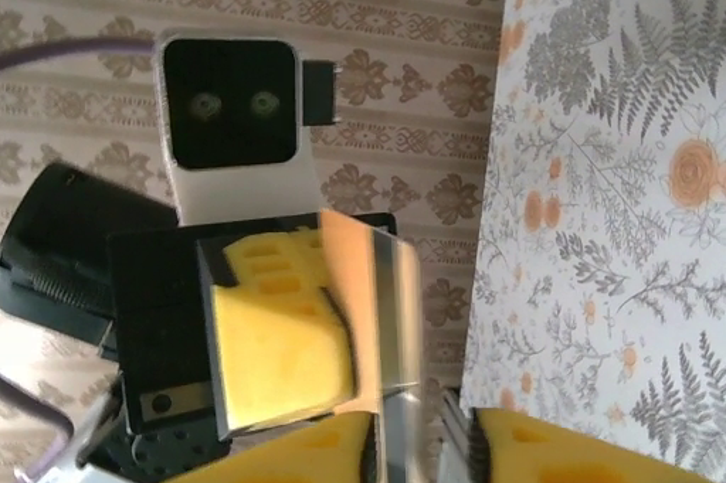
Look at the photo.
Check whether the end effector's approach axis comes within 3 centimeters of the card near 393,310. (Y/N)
Y
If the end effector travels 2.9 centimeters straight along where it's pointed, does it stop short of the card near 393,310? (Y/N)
N
